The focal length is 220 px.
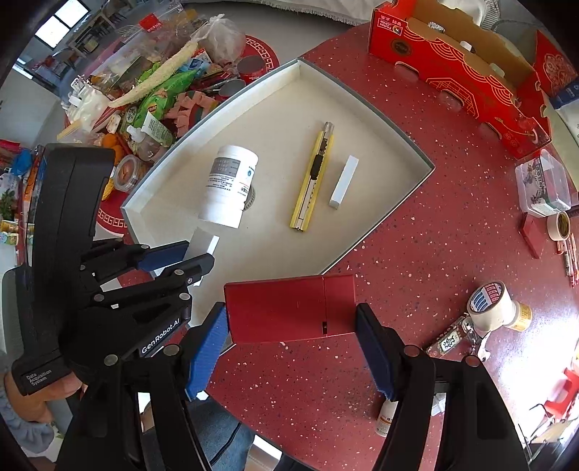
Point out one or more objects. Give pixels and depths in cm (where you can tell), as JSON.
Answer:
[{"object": "small plastic box", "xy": [543, 187]}, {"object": "red box", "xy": [290, 313], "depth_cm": 10.8}, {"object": "red cardboard carton", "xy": [456, 69]}, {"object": "red table", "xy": [416, 272], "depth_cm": 20.5}, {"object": "tray", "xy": [329, 241], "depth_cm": 21.4}, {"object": "key fob", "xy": [449, 339], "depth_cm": 18.5}]

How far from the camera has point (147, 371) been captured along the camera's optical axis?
6.2cm

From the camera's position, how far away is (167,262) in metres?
0.17

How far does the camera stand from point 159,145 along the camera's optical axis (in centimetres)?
38.8

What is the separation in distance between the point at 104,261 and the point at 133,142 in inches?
19.85

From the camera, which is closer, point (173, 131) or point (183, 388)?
point (183, 388)

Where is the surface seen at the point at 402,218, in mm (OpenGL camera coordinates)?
(116, 30, -212)

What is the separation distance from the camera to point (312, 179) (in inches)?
8.30

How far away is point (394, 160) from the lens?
0.21 m

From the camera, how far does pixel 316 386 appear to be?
0.21 m

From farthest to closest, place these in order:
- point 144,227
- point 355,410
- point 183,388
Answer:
point 144,227 → point 355,410 → point 183,388

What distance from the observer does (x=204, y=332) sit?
0.08 metres

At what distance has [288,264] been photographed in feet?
0.71

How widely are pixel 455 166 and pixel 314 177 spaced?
0.18 meters

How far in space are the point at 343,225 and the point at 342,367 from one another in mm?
149

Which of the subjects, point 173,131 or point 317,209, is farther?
point 173,131

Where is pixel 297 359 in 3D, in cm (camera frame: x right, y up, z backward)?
(0.6, -11.8, -21.4)

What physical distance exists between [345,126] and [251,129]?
109mm
